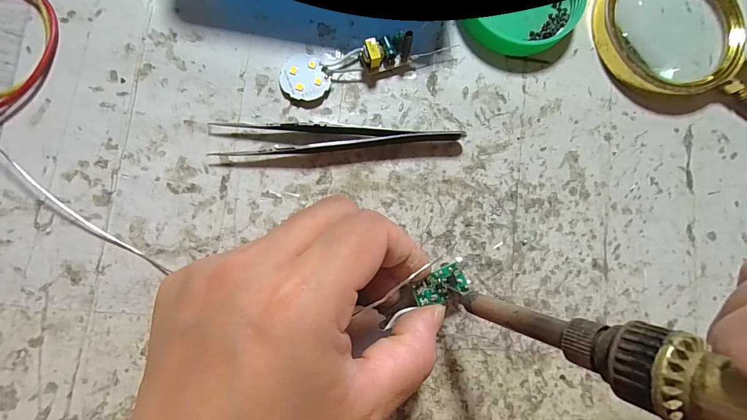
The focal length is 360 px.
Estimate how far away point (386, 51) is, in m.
0.164
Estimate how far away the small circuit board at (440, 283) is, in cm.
15.2
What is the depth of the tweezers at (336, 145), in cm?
16.6
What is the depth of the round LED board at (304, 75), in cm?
16.9
